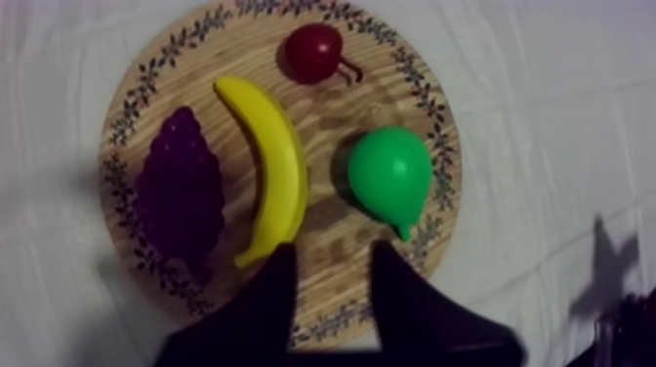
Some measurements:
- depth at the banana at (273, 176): 11.2 in
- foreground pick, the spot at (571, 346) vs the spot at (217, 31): the spot at (217, 31)
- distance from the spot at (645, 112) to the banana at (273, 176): 24.7 in
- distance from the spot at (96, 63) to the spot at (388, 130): 10.8 in
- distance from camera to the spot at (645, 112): 18.4 in
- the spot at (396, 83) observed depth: 13.5 in
